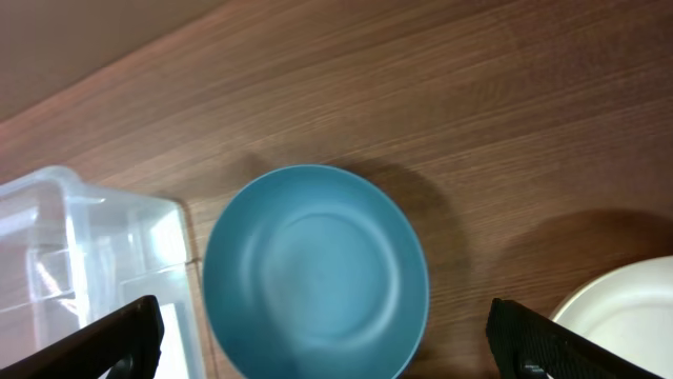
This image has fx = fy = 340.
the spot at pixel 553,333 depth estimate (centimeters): 7.1
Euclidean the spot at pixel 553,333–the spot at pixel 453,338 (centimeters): 25.0
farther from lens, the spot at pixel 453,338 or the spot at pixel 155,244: spot at pixel 155,244
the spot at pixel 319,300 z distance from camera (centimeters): 32.8
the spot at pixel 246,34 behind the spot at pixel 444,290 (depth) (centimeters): 7.5
